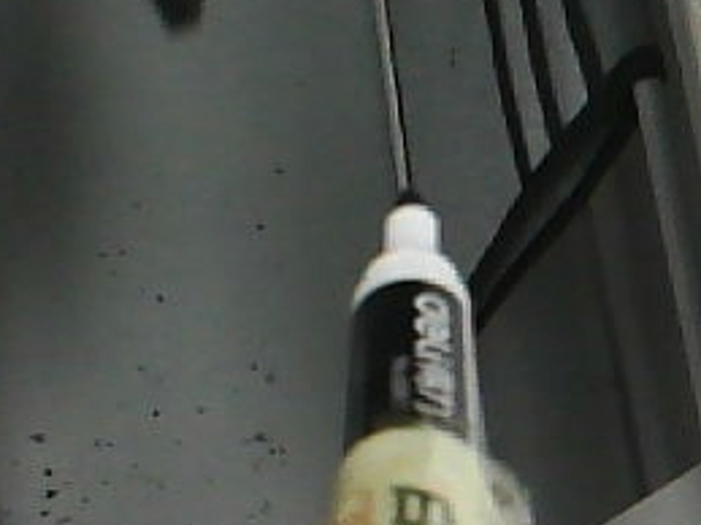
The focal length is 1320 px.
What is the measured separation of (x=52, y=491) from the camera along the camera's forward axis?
1.088 m

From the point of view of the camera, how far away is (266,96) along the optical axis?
4.198 ft

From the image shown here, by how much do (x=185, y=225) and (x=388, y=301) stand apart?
106.8 cm

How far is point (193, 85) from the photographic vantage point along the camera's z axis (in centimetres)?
127.6

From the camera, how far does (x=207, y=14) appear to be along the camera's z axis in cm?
130.8

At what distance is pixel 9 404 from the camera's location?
111.9 cm

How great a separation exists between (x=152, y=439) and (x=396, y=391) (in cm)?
100.2

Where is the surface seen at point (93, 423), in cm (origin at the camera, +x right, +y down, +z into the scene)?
(-21.6, 13.6, 111.8)

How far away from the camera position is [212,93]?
4.182ft

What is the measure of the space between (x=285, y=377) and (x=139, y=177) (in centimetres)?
23.3

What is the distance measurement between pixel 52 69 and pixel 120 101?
69 millimetres

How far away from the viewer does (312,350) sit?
1174 mm

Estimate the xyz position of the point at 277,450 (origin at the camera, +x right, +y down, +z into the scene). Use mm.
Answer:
(-63, 161, 1130)

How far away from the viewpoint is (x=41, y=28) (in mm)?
1285

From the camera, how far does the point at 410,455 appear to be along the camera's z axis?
13.0 cm

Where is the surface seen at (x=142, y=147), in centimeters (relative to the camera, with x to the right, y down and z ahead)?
(-19.1, -10.4, 124.2)
